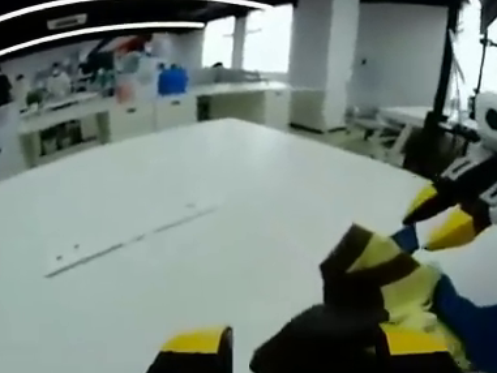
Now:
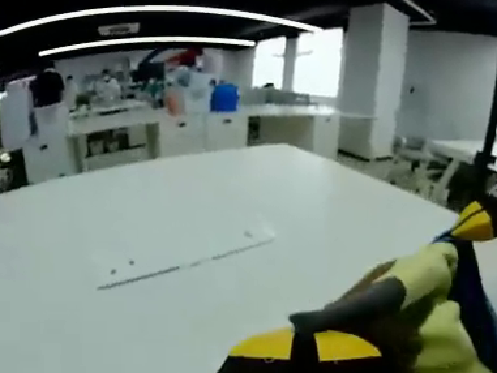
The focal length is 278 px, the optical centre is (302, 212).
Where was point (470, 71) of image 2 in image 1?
[422, 40]
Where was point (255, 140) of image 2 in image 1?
[205, 119]
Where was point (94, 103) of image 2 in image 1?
[45, 100]
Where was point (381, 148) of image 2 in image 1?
[334, 119]
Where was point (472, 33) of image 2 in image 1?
[425, 4]
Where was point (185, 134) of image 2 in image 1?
[135, 120]
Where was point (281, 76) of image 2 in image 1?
[230, 55]
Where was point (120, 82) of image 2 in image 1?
[70, 76]
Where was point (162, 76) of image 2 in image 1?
[111, 65]
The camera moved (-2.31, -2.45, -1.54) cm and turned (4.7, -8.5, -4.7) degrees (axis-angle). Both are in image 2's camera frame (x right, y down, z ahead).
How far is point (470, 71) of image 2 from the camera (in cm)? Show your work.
In image 1: (422, 40)
Lens distortion: too large to triangulate
Estimated depth ≈ 340.1 cm
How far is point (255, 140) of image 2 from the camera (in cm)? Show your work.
In image 1: (205, 119)
Lens distortion: too large to triangulate
Estimated depth ≈ 377.3 cm
